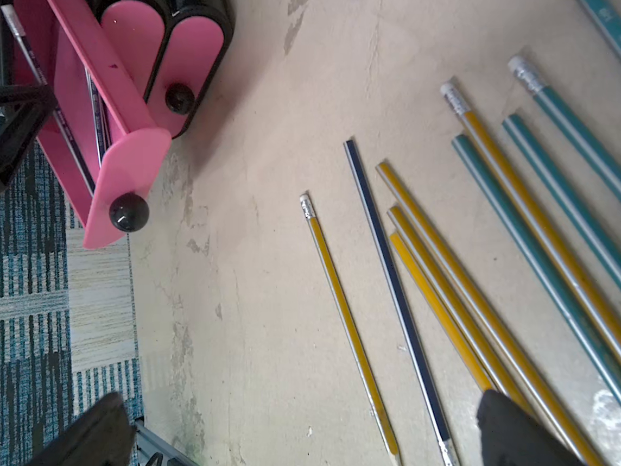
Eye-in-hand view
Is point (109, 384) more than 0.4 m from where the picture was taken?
Yes
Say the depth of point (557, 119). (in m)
Approx. 0.150 m
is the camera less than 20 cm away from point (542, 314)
Yes
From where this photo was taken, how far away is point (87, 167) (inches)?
Approx. 13.9 in
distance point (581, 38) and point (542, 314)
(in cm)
Approx. 10.8 cm
